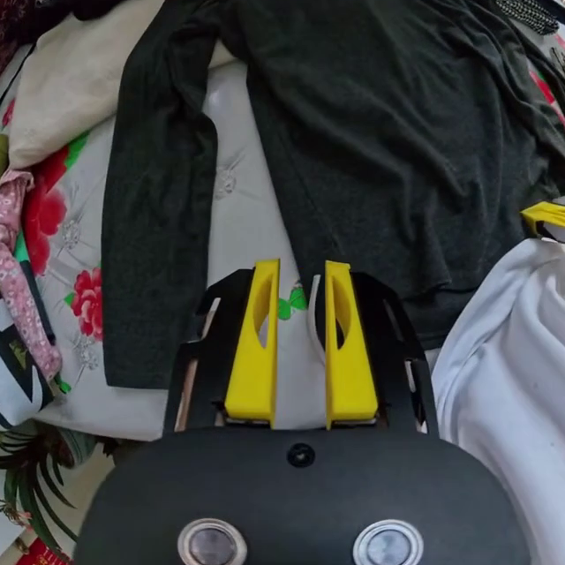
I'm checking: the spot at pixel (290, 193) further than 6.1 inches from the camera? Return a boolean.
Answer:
True
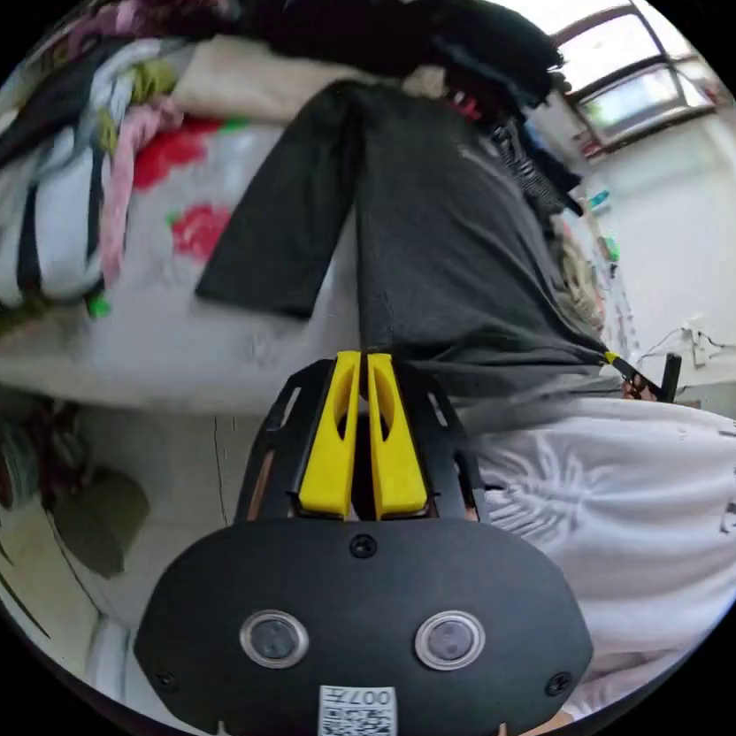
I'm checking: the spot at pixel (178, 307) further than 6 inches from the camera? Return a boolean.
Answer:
True
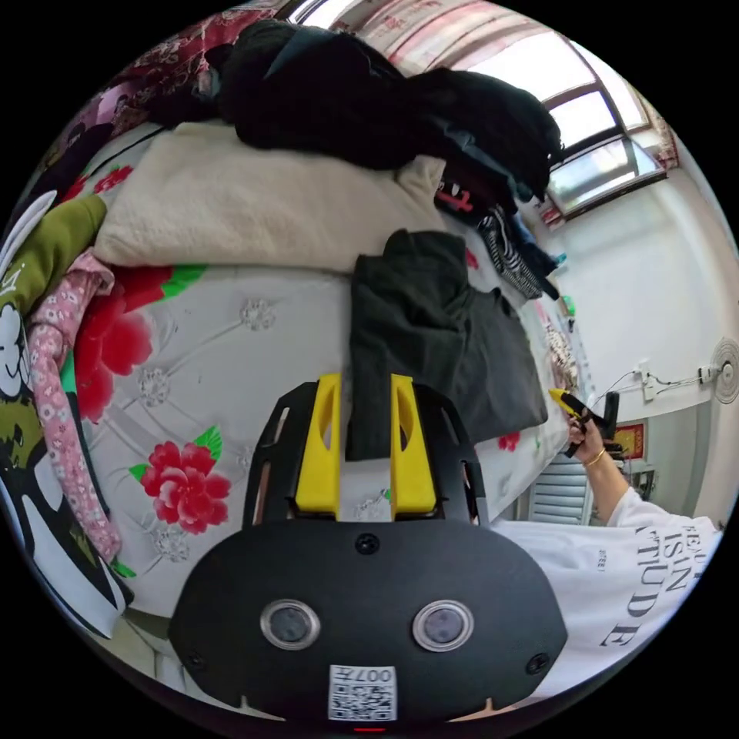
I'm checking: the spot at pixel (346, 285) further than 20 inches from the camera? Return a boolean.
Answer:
False
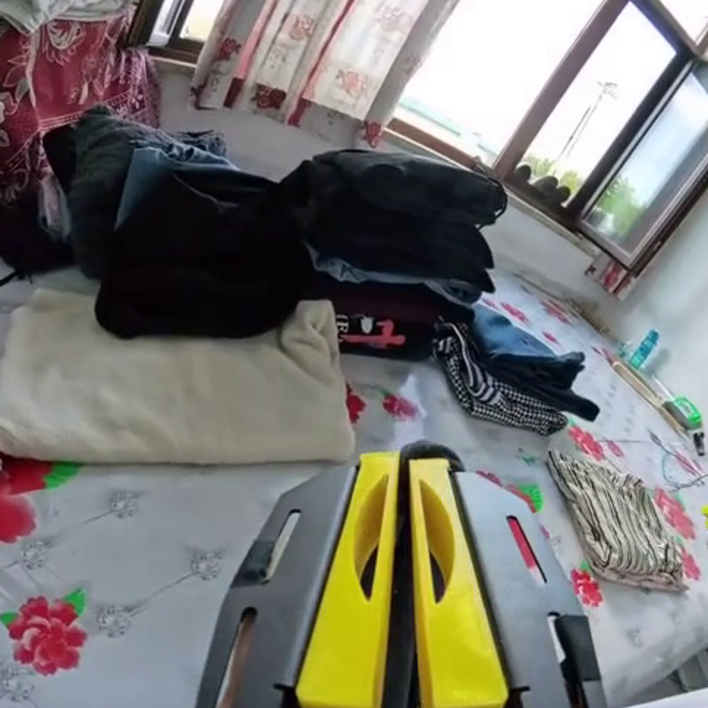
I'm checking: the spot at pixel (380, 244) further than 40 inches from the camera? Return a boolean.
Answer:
False
